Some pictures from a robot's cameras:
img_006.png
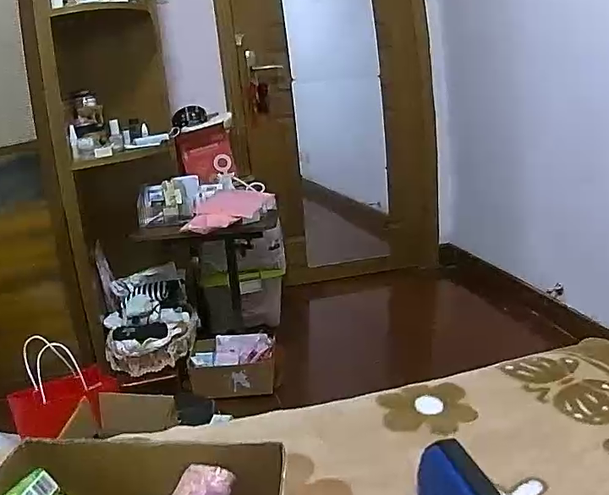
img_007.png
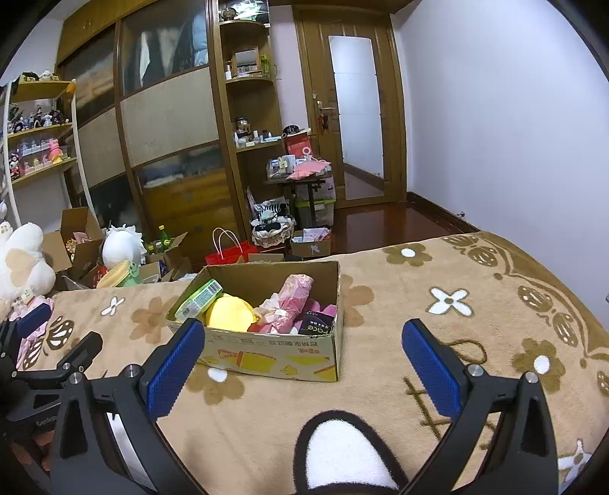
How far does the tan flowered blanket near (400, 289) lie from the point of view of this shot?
roughly 0.43 m
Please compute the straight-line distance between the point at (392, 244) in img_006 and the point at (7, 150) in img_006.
roughly 1.66 m
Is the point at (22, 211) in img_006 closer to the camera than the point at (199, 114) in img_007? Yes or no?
no
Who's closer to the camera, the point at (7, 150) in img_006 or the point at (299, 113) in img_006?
the point at (7, 150) in img_006
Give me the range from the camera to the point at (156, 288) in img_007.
roughly 0.55 m
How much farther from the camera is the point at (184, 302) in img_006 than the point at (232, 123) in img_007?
0.30 m
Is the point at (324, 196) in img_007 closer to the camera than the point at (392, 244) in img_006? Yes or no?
yes
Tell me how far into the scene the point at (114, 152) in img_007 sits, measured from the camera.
roughly 1.06 m
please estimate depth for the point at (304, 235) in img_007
roughly 1.44 m
